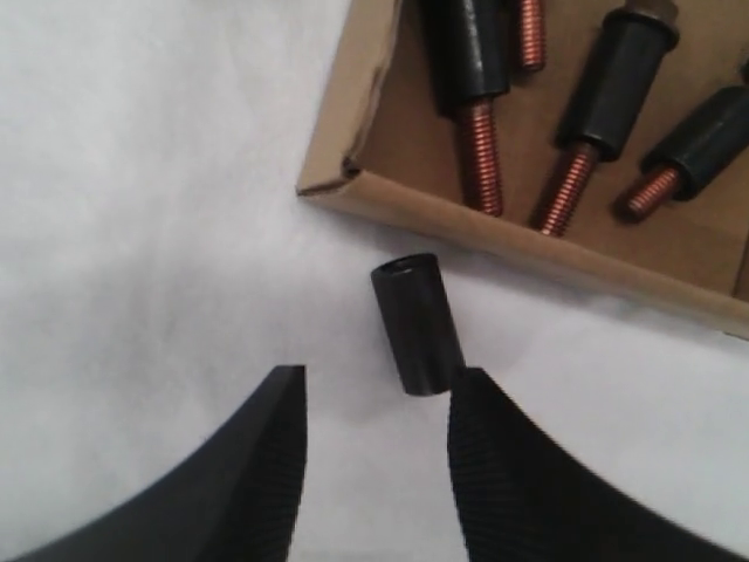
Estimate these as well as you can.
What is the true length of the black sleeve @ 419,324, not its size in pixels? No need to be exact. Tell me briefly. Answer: That's around 4 centimeters.
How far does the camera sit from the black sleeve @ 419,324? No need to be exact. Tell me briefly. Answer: It's 15 centimeters away.
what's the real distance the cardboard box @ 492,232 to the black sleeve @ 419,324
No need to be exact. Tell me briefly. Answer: Approximately 4 centimeters.
